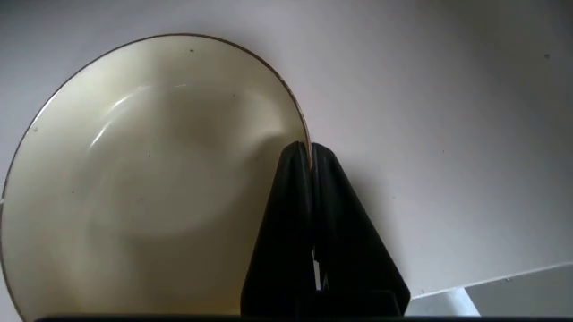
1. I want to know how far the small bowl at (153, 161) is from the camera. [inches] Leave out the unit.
6.9
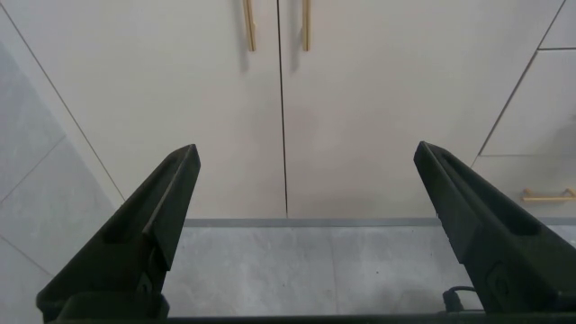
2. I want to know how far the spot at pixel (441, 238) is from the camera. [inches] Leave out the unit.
33.5
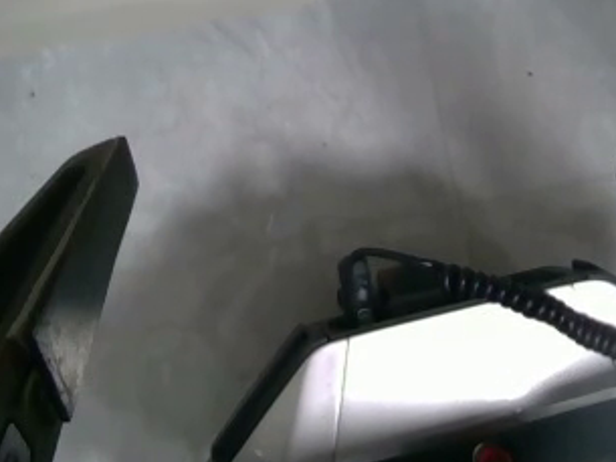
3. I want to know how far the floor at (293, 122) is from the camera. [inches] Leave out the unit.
28.4
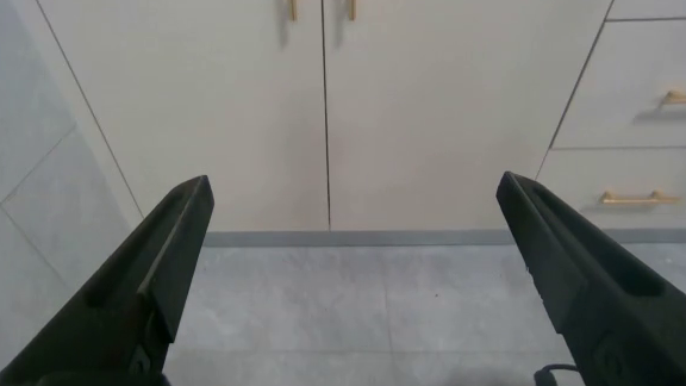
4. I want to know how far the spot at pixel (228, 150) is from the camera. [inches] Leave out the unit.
28.4
